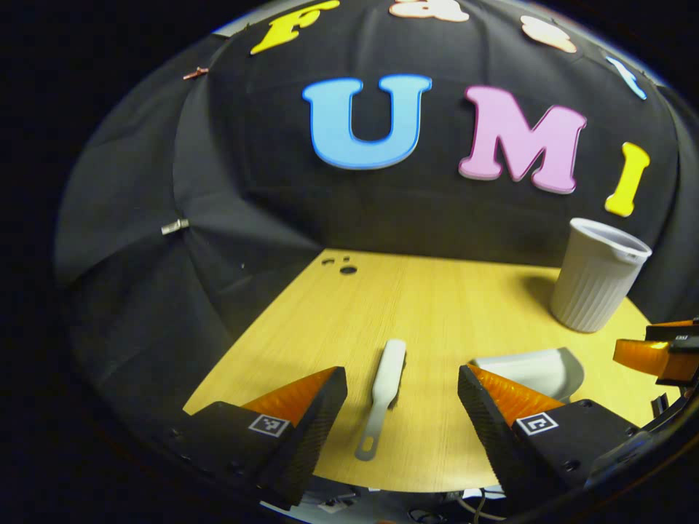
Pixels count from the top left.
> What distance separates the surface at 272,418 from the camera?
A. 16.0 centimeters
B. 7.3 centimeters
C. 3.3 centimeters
B. 7.3 centimeters
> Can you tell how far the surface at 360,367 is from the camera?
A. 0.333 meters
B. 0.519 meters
A. 0.333 meters
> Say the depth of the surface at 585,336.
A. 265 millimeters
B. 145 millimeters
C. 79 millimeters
A. 265 millimeters
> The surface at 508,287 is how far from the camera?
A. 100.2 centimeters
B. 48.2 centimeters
B. 48.2 centimeters
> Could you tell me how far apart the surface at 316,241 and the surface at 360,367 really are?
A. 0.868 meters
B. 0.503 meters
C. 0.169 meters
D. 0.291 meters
B. 0.503 meters
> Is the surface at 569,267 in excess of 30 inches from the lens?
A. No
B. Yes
A. No
